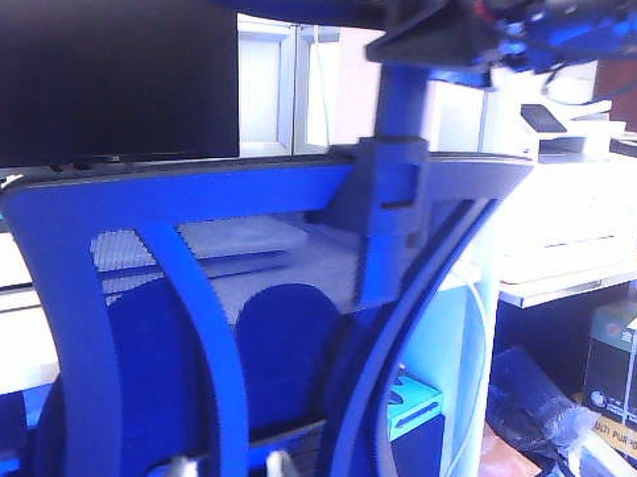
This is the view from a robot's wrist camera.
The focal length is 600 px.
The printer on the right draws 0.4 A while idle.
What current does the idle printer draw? 0.4 A
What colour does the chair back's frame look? Blue
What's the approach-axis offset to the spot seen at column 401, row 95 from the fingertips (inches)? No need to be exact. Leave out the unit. 14
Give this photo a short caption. The back of an office chair stands in front of a desk with a dark monitor, with a printer off to the right.
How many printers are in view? One
